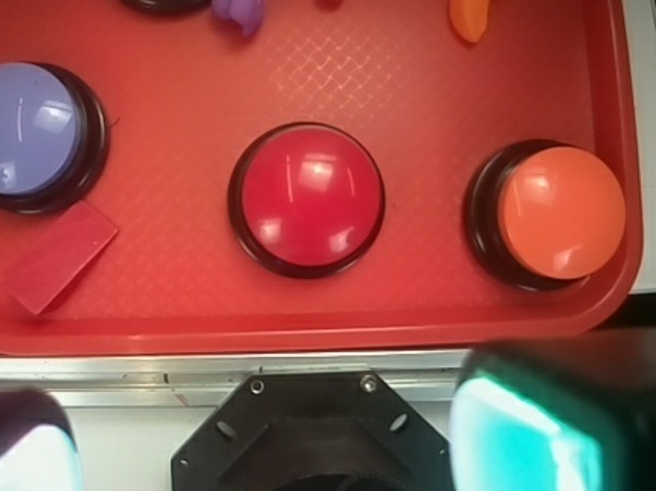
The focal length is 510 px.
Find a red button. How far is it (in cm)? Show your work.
Position in the image: (307, 198)
Edges: (305, 124), (305, 278)
Size in pixels = 278 - 124 = 154 px
True size ≈ 8.5 cm
Distance from the camera = focal length × true size / size in pixels = 510 × 8.5 / 154 = 28.1 cm
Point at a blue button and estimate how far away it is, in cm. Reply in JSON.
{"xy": [20, 130], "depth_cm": 27.0}
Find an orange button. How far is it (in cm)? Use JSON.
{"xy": [554, 215], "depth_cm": 26.3}
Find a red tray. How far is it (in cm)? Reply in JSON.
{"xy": [418, 81], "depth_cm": 29.9}
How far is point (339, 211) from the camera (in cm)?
27.2
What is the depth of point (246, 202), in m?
0.273
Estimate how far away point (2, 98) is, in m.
0.271
